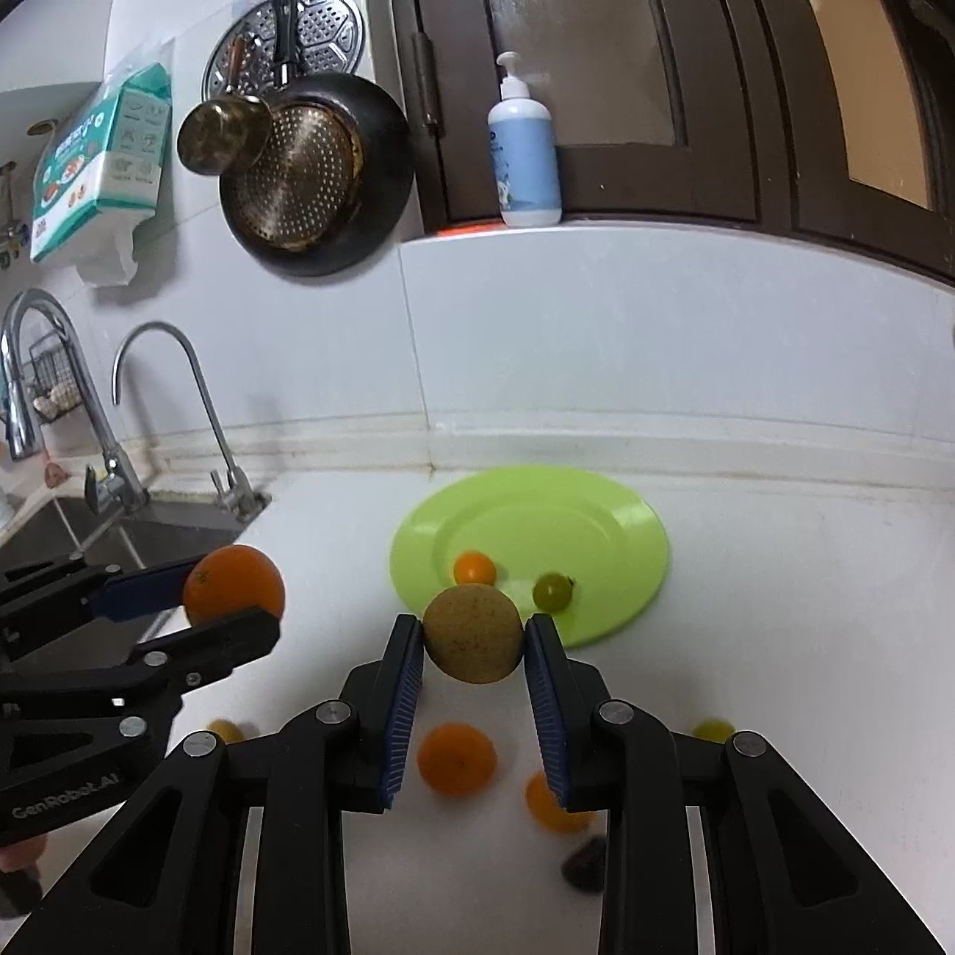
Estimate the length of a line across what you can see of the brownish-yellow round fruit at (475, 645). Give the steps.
Real span ≈ 2.7 cm
Endpoints: (467, 584), (480, 684)
Span in the image = √((480 − 467)² + (684 − 584)²) = 101 px
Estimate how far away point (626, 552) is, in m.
0.34
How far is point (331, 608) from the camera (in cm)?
33.9
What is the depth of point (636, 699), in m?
0.24
